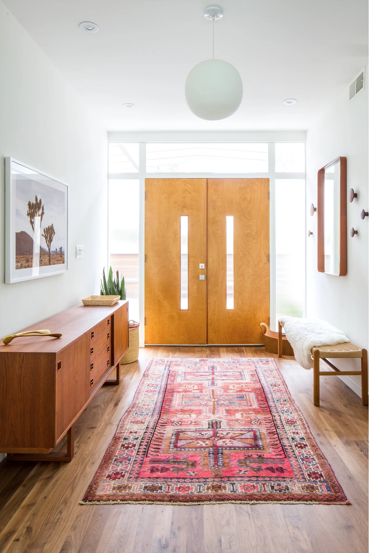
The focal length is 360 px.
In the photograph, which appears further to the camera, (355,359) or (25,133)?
(355,359)

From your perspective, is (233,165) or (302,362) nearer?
(302,362)

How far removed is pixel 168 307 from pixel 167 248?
0.74m

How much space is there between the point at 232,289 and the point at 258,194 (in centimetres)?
124

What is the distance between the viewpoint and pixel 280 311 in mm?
4645

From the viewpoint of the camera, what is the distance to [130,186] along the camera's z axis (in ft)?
15.2

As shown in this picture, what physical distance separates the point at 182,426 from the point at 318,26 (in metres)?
2.84

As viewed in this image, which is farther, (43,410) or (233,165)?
(233,165)

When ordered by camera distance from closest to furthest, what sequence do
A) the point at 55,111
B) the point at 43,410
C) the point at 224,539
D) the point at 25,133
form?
the point at 224,539, the point at 43,410, the point at 25,133, the point at 55,111

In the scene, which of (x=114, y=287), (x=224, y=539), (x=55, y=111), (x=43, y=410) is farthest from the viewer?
(x=114, y=287)

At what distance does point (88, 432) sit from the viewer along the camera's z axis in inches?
96.6

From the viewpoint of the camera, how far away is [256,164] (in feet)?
15.2

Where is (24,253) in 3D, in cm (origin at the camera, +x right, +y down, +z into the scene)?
(-104, -15, 236)

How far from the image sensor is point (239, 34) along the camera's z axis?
246 centimetres

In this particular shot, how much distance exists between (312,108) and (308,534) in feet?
12.2

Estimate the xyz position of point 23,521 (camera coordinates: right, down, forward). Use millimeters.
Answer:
(-723, 1102, 1636)

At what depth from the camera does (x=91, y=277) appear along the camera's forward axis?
3.95 metres

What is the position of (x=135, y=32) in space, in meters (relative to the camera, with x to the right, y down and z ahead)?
(-0.33, -1.65, 2.46)

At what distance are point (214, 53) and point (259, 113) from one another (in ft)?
4.36

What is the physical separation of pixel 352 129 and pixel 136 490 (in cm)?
322

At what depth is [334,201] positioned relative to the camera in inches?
139

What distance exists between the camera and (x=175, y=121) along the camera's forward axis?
4160 mm

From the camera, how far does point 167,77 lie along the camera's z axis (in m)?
3.10
